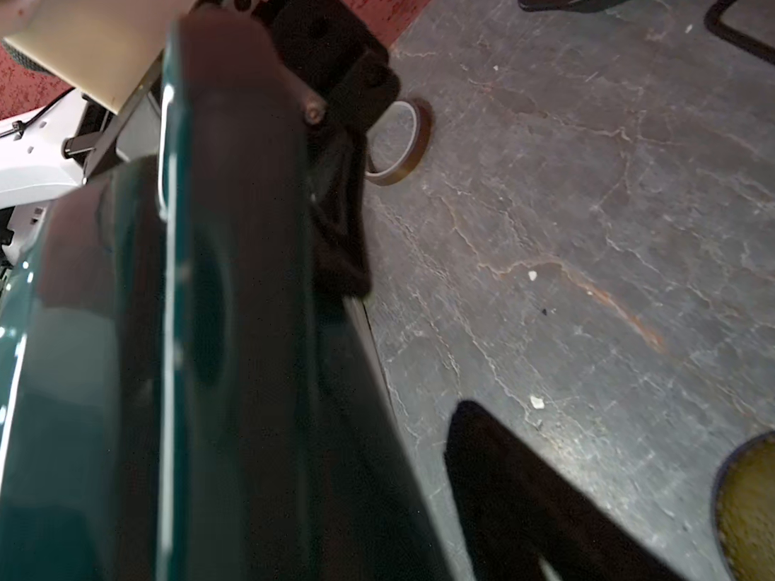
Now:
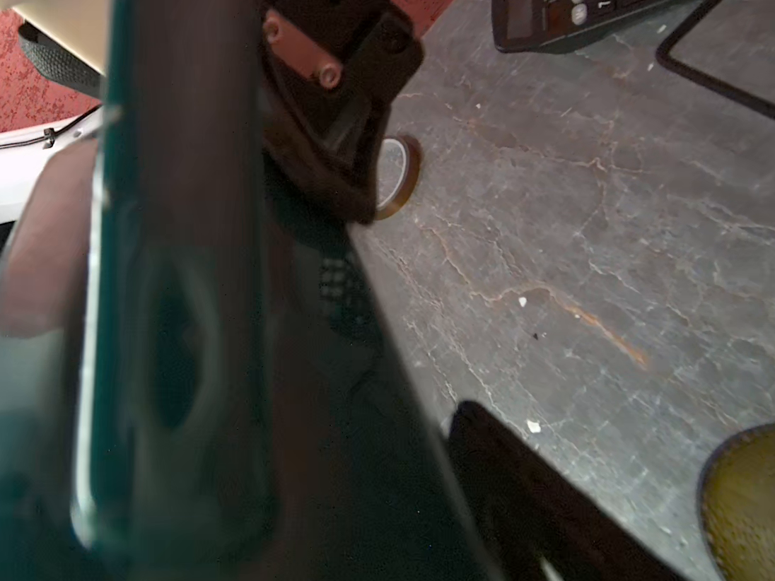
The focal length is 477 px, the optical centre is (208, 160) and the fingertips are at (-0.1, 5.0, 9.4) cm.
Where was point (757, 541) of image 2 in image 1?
[770, 538]
